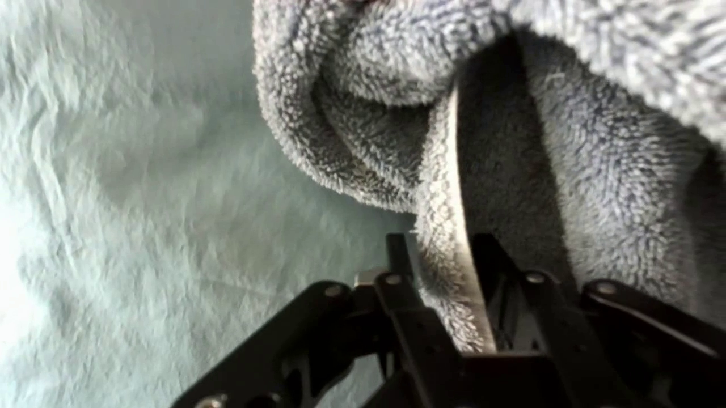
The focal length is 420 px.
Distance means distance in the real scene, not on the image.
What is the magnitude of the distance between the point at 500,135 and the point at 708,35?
0.080 m

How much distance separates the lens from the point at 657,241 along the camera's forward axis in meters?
0.125

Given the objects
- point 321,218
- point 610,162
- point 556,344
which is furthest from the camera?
point 321,218

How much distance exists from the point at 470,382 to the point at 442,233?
0.219 feet

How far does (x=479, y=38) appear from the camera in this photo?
9.5 centimetres

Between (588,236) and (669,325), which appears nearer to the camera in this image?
(669,325)

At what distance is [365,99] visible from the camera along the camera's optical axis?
13.9 centimetres

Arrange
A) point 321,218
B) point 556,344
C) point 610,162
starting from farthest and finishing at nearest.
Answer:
point 321,218
point 610,162
point 556,344

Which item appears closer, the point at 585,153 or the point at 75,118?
the point at 585,153

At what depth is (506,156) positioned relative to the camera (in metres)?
0.146

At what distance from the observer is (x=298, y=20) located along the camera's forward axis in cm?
10.8

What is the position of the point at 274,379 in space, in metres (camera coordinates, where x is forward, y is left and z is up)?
(0.087, 0.019, -0.036)

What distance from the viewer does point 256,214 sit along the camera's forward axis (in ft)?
0.641

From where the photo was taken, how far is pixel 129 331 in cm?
21.2

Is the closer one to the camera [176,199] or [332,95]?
[332,95]

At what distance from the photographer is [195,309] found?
20.4 cm

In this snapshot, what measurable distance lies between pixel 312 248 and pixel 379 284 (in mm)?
75

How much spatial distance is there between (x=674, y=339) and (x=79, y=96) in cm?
24.7

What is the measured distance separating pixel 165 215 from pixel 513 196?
15.8 cm

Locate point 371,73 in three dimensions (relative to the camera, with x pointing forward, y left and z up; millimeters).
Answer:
(119, -2, 38)

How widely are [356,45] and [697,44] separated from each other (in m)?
0.074

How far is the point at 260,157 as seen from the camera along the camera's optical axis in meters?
0.194

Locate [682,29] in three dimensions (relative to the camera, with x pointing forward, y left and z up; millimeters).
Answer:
(64, -49, 27)
